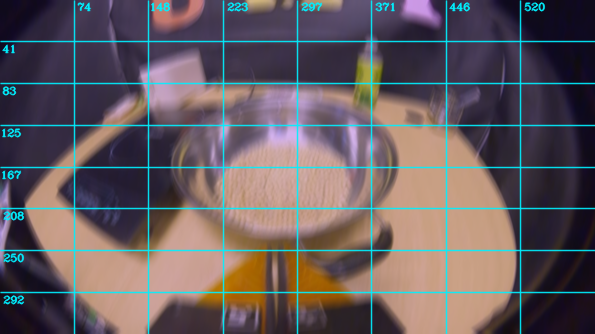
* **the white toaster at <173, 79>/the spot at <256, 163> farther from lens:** the white toaster at <173, 79>
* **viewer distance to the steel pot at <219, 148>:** 29.6 centimeters
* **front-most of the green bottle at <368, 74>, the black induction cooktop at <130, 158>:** the black induction cooktop
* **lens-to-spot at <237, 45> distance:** 66.0 centimeters
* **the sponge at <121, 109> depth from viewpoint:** 47.8 centimeters
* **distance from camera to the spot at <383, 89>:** 72.7 centimeters
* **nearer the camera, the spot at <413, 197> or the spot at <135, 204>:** the spot at <135, 204>
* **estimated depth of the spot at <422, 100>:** 72.5 centimeters
